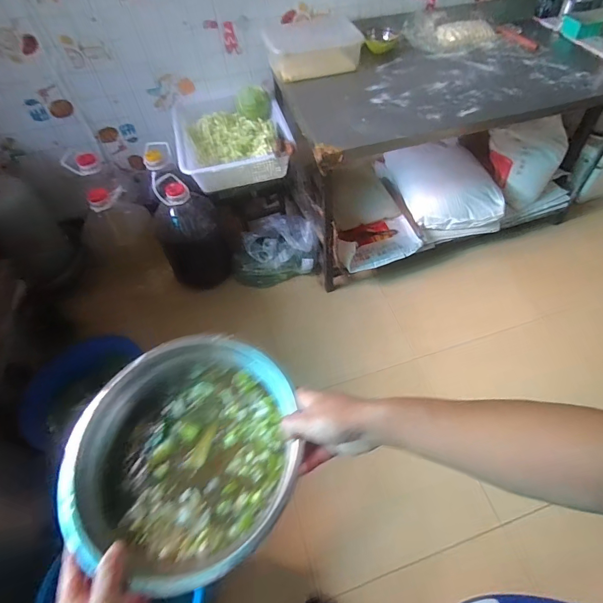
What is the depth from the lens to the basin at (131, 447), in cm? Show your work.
Opposite edges: (180, 337), (178, 595)
True size across the view ≈ 29.0 cm
Size in pixels = √((180 − 178)² + (595 − 337)²) = 258 px
Focal length ≈ 390 px
Distance from the camera = focal length × true size ÷ size in pixels = 390 × 29.0 ÷ 258 = 43.8 cm
